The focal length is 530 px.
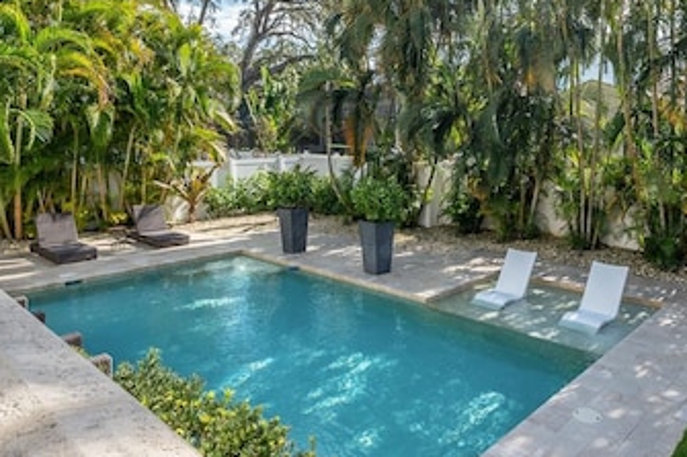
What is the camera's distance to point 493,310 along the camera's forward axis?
25.0 ft

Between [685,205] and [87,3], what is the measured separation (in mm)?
11917

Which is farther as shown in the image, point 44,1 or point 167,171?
point 167,171

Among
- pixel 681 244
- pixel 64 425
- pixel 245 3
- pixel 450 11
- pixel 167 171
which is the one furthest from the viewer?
pixel 245 3

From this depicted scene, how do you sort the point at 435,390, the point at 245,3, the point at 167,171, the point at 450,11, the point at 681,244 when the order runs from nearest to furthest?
1. the point at 435,390
2. the point at 681,244
3. the point at 450,11
4. the point at 167,171
5. the point at 245,3

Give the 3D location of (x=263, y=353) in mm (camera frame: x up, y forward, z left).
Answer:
(-1541, 7290, 915)

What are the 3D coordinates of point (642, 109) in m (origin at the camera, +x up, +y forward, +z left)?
(2.09, 8.39, -5.28)

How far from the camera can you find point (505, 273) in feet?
26.6

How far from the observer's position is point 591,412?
4597mm

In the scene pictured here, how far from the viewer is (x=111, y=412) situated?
2.38 metres

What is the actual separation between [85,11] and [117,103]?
6.40 ft

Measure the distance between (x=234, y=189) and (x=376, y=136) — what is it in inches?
199

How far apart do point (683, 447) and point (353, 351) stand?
4045mm

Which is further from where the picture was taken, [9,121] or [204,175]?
[204,175]

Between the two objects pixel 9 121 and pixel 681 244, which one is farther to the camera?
pixel 9 121

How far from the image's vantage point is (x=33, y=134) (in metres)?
10.3

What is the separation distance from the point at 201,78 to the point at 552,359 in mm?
10266

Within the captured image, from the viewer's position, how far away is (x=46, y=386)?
2573mm

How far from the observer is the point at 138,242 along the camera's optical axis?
12.6m

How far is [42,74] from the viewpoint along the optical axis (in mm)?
10055

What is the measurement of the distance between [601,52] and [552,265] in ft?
12.8

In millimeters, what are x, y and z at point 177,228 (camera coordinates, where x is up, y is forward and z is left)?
(111, 14245, 3914)

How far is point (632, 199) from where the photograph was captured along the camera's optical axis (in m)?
8.84
